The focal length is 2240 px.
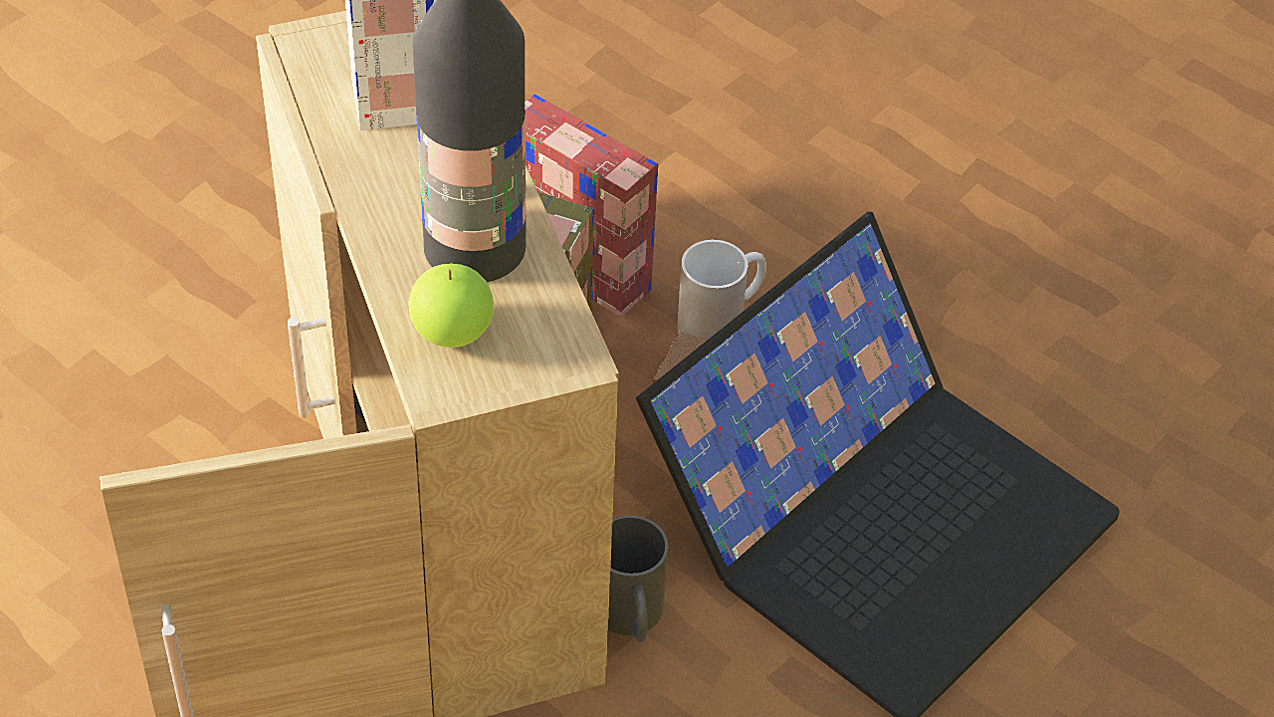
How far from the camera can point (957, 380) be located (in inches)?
96.51

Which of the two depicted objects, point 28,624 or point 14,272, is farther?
point 14,272

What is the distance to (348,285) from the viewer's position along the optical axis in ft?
7.203

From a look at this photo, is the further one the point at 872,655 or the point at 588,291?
the point at 588,291

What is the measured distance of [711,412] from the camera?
7.302 ft

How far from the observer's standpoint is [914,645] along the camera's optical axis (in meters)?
2.208

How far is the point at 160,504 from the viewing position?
5.837ft

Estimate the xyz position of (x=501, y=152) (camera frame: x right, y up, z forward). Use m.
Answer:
(-0.109, 0.165, 1.801)

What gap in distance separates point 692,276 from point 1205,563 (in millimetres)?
624

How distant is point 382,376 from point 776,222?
0.651 meters

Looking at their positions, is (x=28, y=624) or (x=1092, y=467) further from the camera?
(x=1092, y=467)

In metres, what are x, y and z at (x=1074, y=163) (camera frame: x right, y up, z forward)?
(0.523, 0.233, 2.682)

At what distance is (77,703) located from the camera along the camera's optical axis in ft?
7.043

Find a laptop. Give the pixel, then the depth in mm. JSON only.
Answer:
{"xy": [862, 481], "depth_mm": 2340}

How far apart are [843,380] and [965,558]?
0.222 metres

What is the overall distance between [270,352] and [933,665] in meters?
0.795

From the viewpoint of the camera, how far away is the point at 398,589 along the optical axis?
1943mm

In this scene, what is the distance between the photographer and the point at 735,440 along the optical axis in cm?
224.8
